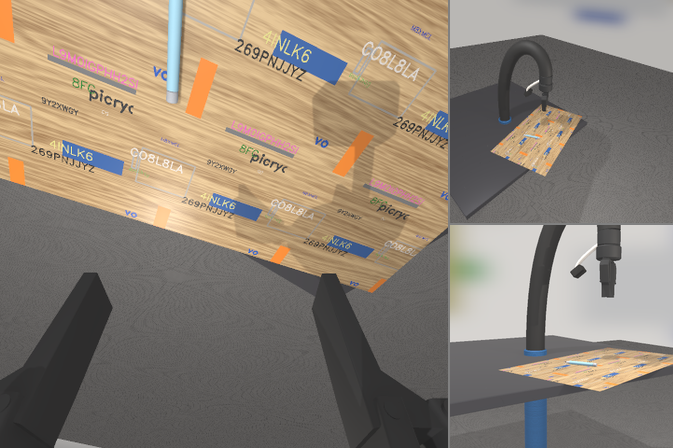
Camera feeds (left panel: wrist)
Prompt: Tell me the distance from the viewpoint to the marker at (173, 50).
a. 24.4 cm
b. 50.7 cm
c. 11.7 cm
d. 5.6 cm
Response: a

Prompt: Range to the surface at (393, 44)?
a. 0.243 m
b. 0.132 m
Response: a

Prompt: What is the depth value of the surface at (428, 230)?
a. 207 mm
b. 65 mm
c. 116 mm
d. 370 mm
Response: d

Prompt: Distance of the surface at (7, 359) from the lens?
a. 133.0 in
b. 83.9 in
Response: b

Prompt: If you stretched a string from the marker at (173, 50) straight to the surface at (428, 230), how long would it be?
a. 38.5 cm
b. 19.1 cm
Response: a

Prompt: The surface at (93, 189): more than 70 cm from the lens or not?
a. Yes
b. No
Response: b

